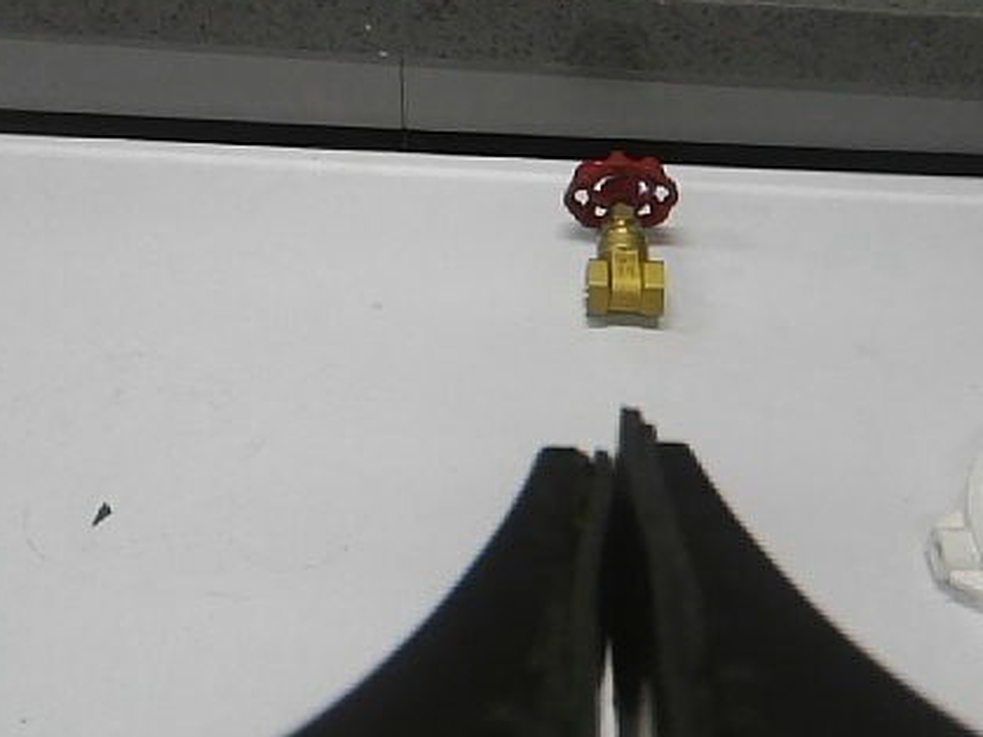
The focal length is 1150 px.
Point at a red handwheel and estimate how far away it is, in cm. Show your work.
Location: (615, 179)
Endpoints: (568, 188), (676, 188)
Size in pixels = 676 − 568 = 108 px
Physical size ≈ 5.1 cm
Depth = focal length × physical size ÷ size in pixels = 1150 × 5.1 ÷ 108 = 54.3 cm
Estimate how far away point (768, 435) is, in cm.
45.9
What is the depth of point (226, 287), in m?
0.502
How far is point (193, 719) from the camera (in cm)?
35.1
